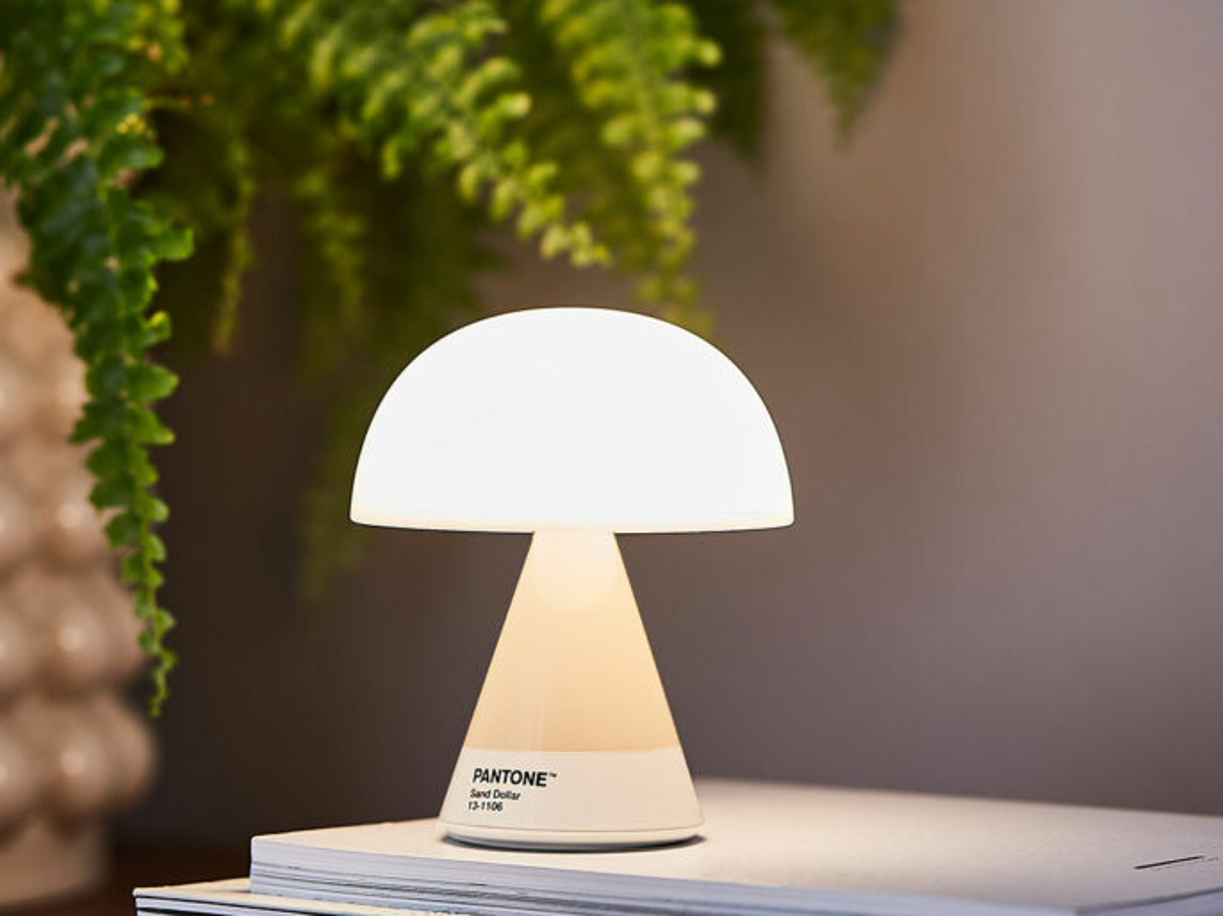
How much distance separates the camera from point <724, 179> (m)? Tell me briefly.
1.36 m from the camera.
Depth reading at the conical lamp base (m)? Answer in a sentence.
I'd estimate 1.04 m.
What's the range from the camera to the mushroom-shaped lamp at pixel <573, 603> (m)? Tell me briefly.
Maybe 1.07 m.
